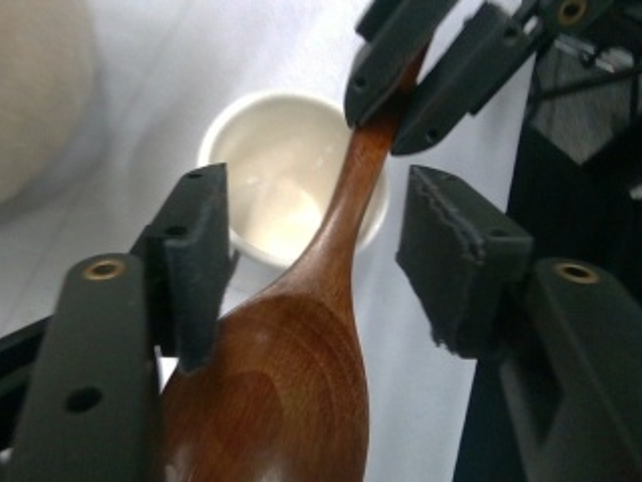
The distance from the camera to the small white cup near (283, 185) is 17.5 centimeters.
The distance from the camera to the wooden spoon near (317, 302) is 9.0 centimeters.
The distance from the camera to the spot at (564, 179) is 26.4 centimeters.
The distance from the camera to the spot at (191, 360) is 8.0 centimeters.
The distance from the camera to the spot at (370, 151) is 11.6 centimeters.
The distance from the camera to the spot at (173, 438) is 7.4 centimeters.
